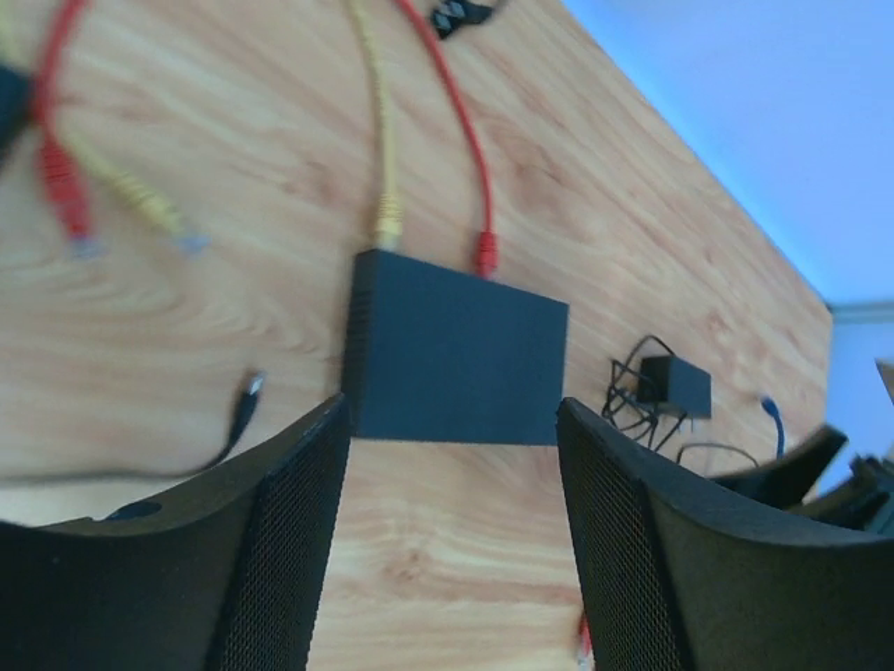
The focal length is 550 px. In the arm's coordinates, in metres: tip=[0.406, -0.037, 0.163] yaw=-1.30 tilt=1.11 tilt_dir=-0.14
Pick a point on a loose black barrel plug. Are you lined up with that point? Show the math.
Loose black barrel plug: pixel (249, 399)
Going straight down, the gripper lands at: (260, 403)
Offset right in the image ~ -0.006 m
Offset up in the image ~ 0.002 m
Image right, in the arm's axes = (cos(yaw), sin(yaw)) = (cos(-1.30), sin(-1.30)) = (0.267, -0.964)
Image up, in the arm's axes = (-sin(yaw), cos(yaw)) = (0.964, 0.267)
Move = offset right * image right + offset up * image up = -0.006 * (0.267, -0.964) + 0.002 * (0.964, 0.267) = (0.000, 0.006) m
New position = tip + move = (0.406, -0.037) + (0.000, 0.006) = (0.406, -0.031) m
Length of the move = sqrt(0.000**2 + 0.006**2) = 0.006 m
Lined up (within 0.02 m)? 0.006 < 0.02, so yes
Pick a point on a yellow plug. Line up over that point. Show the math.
Yellow plug: pixel (387, 225)
Going straight down, the gripper lands at: (260, 403)
Offset right in the image ~ 0.060 m
Offset up in the image ~ 0.096 m
Image right, in the arm's axes = (cos(yaw), sin(yaw)) = (cos(-1.30), sin(-1.30)) = (0.267, -0.964)
Image up, in the arm's axes = (-sin(yaw), cos(yaw)) = (0.964, 0.267)
Move = offset right * image right + offset up * image up = 0.060 * (0.267, -0.964) + 0.096 * (0.964, 0.267) = (0.109, -0.032) m
New position = tip + move = (0.406, -0.037) + (0.109, -0.032) = (0.515, -0.069) m
Length of the move = sqrt(0.109**2 + (-0.032)**2) = 0.114 m
Lined up to begin with (within 0.02 m)? 0.114 >= 0.02, so no
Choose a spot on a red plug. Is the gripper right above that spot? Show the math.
Red plug: pixel (488, 255)
Going straight down, the gripper lands at: (260, 403)
Offset right in the image ~ 0.136 m
Offset up in the image ~ 0.092 m
Image right, in the arm's axes = (cos(yaw), sin(yaw)) = (cos(-1.30), sin(-1.30)) = (0.267, -0.964)
Image up, in the arm's axes = (-sin(yaw), cos(yaw)) = (0.964, 0.267)
Move = offset right * image right + offset up * image up = 0.136 * (0.267, -0.964) + 0.092 * (0.964, 0.267) = (0.125, -0.107) m
New position = tip + move = (0.406, -0.037) + (0.125, -0.107) = (0.531, -0.144) m
Length of the move = sqrt(0.125**2 + (-0.107)**2) = 0.165 m
Lined up (within 0.02 m)? 0.165 >= 0.02, so no
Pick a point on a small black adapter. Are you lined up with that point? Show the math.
Small black adapter: pixel (673, 385)
Going straight down, the gripper lands at: (260, 403)
Offset right in the image ~ 0.336 m
Offset up in the image ~ 0.014 m
Image right, in the arm's axes = (cos(yaw), sin(yaw)) = (cos(-1.30), sin(-1.30)) = (0.267, -0.964)
Image up, in the arm's axes = (-sin(yaw), cos(yaw)) = (0.964, 0.267)
Move = offset right * image right + offset up * image up = 0.336 * (0.267, -0.964) + 0.014 * (0.964, 0.267) = (0.103, -0.320) m
New position = tip + move = (0.406, -0.037) + (0.103, -0.320) = (0.509, -0.357) m
Length of the move = sqrt(0.103**2 + (-0.320)**2) = 0.336 m
Lined up (within 0.02 m)? 0.336 >= 0.02, so no
